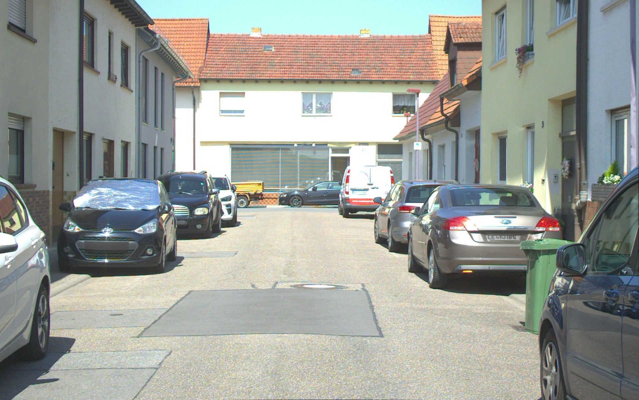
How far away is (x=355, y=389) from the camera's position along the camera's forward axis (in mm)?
8164

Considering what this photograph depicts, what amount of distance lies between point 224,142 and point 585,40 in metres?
41.2

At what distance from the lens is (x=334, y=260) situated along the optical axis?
19999mm

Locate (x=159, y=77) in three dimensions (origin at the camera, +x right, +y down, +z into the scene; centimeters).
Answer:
(-544, -404, 3928)

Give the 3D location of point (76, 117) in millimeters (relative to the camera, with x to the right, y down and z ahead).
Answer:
(-5282, -1706, 25011)

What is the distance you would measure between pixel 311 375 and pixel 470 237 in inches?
259

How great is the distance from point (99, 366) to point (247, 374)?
4.27ft

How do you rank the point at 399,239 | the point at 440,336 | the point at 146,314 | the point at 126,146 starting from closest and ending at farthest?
the point at 440,336 → the point at 146,314 → the point at 399,239 → the point at 126,146

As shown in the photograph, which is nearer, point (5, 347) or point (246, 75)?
point (5, 347)

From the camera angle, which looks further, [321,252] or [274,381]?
[321,252]

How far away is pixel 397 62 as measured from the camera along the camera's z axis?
60.6 m

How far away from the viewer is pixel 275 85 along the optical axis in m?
59.2

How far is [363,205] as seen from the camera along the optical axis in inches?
1606

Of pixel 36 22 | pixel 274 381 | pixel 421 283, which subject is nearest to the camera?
pixel 274 381

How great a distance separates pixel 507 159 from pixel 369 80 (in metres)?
32.2

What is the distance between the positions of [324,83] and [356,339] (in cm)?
4916

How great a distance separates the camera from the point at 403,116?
59.3 meters

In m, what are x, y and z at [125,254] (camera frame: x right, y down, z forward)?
(-2.95, 0.90, 17.60)

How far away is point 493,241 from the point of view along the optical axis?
48.1ft

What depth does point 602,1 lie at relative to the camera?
18.3m

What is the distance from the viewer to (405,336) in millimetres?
10873

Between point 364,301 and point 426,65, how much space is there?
4764 centimetres
